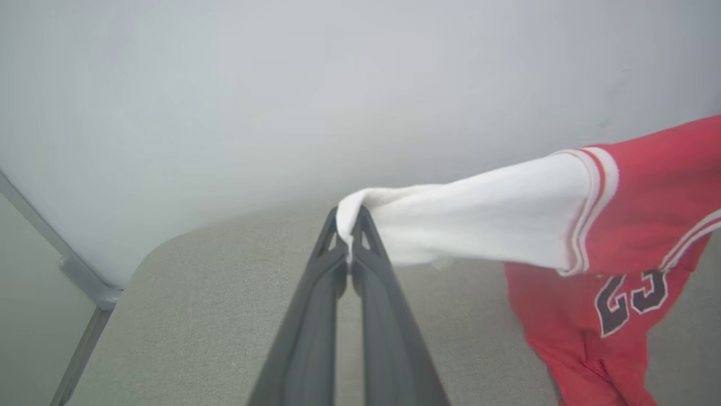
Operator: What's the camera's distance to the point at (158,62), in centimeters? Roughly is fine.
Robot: Around 48 centimeters.
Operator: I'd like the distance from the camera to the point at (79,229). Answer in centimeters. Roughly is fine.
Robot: Estimated at 63 centimeters.
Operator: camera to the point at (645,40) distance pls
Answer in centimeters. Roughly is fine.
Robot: Roughly 62 centimeters.
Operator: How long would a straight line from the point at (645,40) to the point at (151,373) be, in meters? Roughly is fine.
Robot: It's about 1.14 meters.
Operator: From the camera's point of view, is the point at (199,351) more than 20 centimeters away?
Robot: Yep.
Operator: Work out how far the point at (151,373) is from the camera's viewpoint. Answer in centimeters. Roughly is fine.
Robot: Depth: 31 centimeters.
